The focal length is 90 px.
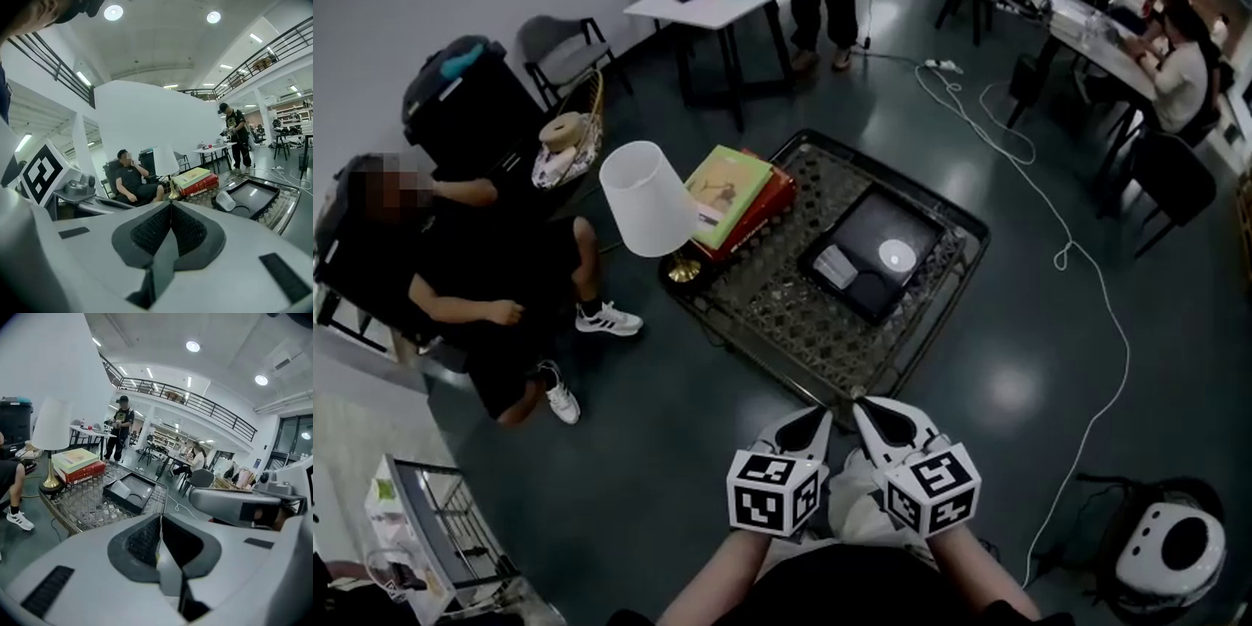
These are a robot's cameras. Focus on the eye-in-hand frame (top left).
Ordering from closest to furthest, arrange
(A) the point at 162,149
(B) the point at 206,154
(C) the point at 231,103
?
1. (A) the point at 162,149
2. (B) the point at 206,154
3. (C) the point at 231,103

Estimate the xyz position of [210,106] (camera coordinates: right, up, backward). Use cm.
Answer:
(198.8, 190.8, -285.8)

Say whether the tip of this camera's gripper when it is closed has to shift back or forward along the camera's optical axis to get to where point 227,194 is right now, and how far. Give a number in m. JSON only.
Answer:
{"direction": "forward", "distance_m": 0.225}

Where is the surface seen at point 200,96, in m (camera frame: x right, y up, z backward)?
(2.335, 3.305, -4.162)

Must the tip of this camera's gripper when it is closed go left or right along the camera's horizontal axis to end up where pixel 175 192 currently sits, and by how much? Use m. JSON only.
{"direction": "right", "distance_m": 0.120}

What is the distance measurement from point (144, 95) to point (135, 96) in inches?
10.32

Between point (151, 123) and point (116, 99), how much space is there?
136.3 centimetres

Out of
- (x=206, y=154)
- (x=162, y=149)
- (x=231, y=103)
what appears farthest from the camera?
(x=231, y=103)

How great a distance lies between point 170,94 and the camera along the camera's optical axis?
8.684ft

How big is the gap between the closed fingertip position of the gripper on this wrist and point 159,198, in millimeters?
1064

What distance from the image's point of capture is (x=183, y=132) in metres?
2.714

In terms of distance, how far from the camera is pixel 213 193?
1.670 ft

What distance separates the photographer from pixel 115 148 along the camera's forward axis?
2.575 m

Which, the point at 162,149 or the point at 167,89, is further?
the point at 167,89

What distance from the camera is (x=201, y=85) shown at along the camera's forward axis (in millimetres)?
4326

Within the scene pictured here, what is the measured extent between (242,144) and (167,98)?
2.480 m

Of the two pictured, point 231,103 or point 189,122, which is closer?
point 189,122

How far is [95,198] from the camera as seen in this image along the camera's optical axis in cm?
12.5

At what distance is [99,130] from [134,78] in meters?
4.086

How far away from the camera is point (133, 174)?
1.378m

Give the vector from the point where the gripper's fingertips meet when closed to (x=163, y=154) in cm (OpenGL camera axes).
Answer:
(2.8, 6.5, -43.0)

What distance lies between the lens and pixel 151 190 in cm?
113.2

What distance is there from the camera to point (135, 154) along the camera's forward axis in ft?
8.517

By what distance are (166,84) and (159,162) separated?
5.652 meters

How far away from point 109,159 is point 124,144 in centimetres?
61.9

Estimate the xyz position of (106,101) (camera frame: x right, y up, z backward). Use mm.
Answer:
(-1598, 1685, -2530)
